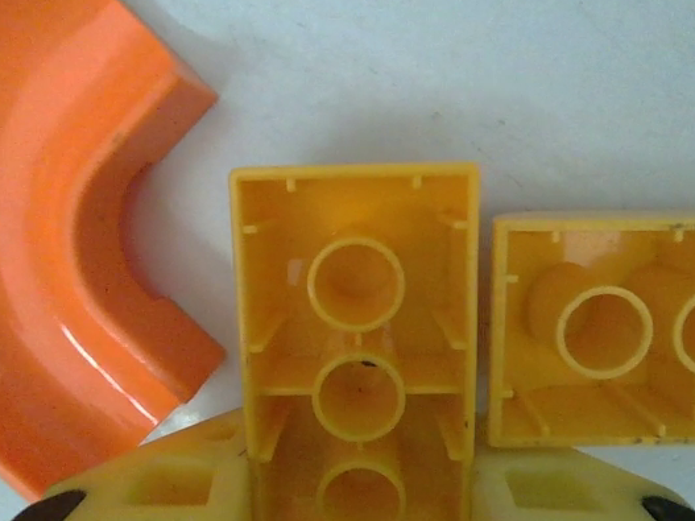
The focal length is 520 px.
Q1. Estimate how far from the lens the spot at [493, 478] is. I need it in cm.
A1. 7.0 centimeters

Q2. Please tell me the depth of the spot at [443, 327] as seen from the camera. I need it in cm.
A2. 7.1 centimeters

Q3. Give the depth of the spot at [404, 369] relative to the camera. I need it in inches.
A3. 2.9 inches

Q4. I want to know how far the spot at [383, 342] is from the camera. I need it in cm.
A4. 7.2 centimeters

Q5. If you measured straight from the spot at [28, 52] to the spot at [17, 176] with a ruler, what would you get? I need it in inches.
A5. 0.7 inches

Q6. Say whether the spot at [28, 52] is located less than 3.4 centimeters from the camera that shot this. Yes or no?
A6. No

